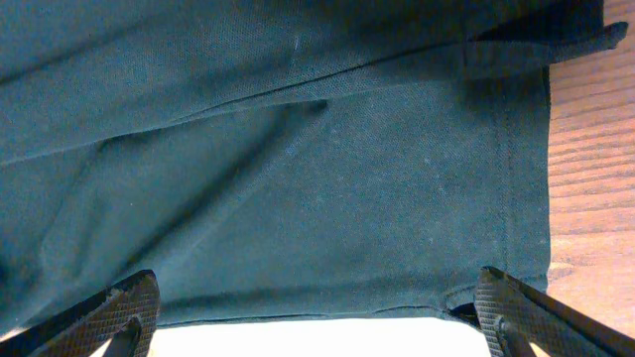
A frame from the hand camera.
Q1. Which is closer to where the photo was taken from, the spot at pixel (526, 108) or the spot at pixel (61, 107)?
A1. The closer one is the spot at pixel (526, 108).

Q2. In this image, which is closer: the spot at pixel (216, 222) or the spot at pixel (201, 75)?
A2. The closer one is the spot at pixel (201, 75).

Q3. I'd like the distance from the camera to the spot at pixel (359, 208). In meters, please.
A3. Looks like 0.164 metres.

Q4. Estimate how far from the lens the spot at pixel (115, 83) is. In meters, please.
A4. It's roughly 0.159 metres from the lens.

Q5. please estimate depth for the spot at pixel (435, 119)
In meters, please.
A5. 0.142 metres, roughly.

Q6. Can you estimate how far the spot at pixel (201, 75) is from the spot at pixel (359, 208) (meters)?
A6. They're about 0.100 metres apart.

